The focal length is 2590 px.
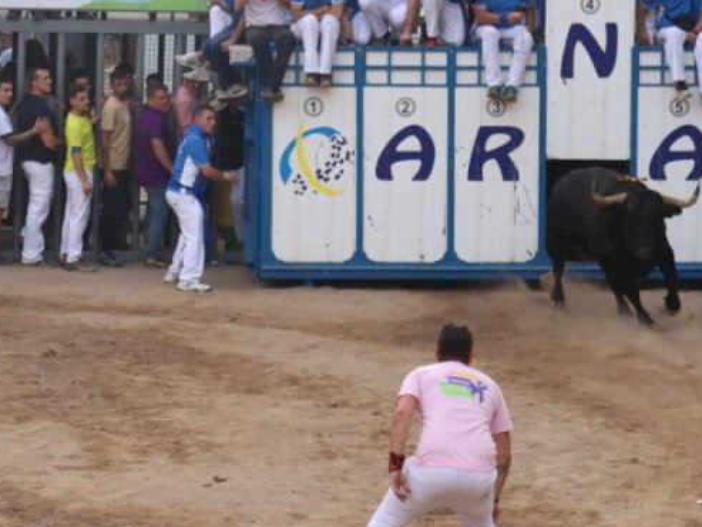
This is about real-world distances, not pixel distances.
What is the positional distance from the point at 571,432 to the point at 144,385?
3.50 m

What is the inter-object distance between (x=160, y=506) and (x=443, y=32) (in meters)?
10.2

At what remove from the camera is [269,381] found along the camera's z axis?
20346 millimetres

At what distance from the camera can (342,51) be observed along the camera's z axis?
988 inches

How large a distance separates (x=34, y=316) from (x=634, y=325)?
5372mm

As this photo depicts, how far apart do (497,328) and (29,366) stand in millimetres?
4559

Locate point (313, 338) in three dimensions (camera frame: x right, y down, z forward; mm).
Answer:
(-321, 647, 22418)

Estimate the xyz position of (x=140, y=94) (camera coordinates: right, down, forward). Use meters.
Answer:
(-2.21, -1.77, 27.04)

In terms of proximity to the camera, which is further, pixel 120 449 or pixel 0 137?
pixel 0 137

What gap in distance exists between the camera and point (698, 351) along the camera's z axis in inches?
870

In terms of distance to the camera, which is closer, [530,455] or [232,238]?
[530,455]

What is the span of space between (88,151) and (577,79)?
4942 mm

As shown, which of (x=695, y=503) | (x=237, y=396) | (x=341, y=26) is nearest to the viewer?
(x=695, y=503)

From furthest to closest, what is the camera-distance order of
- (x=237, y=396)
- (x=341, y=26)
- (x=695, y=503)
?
(x=341, y=26) > (x=237, y=396) > (x=695, y=503)

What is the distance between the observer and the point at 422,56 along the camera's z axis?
990 inches

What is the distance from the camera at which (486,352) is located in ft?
71.4

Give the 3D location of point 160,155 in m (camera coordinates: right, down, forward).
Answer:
(-1.92, -1.08, 25.91)

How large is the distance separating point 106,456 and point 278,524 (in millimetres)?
2229

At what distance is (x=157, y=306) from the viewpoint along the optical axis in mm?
23914

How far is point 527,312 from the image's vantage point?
24.0 m

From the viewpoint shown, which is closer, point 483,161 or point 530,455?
point 530,455

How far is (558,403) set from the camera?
19583 millimetres

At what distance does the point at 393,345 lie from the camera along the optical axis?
22199mm
